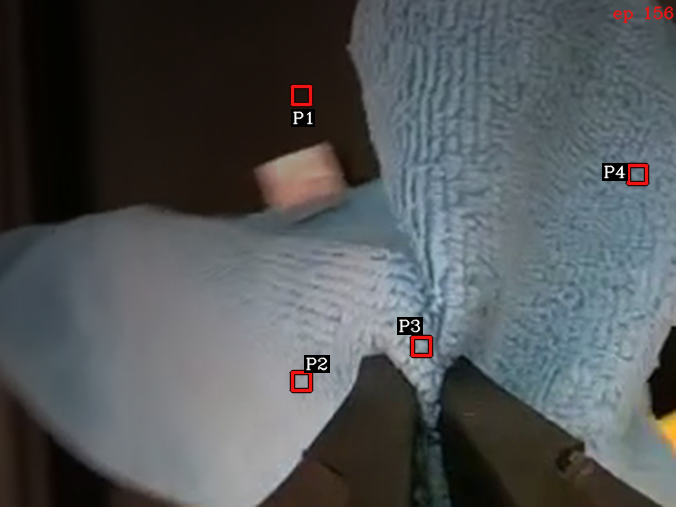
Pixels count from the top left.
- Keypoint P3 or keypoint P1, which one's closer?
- keypoint P3
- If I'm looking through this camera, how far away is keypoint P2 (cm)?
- 11.7 cm
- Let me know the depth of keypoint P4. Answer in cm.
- 11.7 cm
